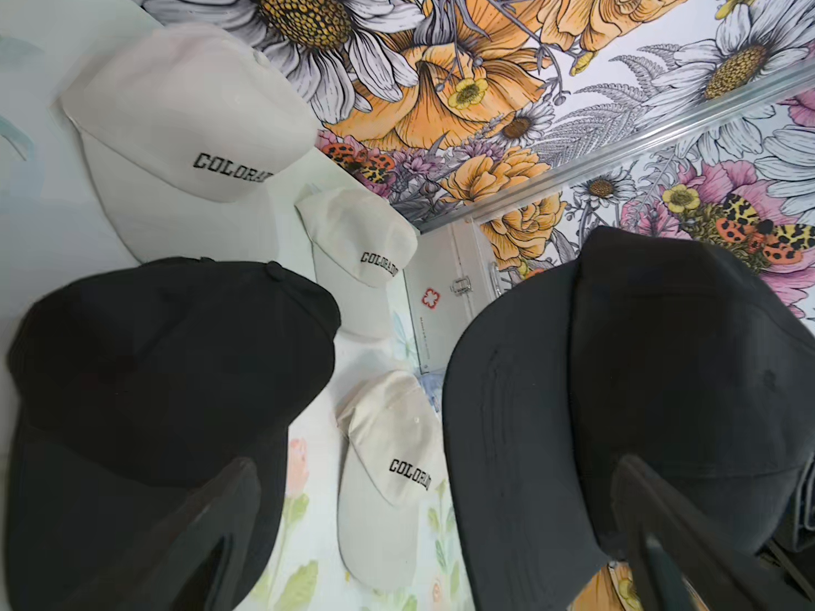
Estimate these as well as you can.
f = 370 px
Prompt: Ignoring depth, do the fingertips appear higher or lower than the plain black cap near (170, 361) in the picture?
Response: lower

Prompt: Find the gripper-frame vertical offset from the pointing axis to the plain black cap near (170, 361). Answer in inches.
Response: 2.0 down

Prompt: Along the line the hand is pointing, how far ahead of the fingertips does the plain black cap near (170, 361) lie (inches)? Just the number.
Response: 4.1

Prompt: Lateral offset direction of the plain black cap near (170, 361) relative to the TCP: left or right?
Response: left

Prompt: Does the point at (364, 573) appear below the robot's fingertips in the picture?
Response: yes

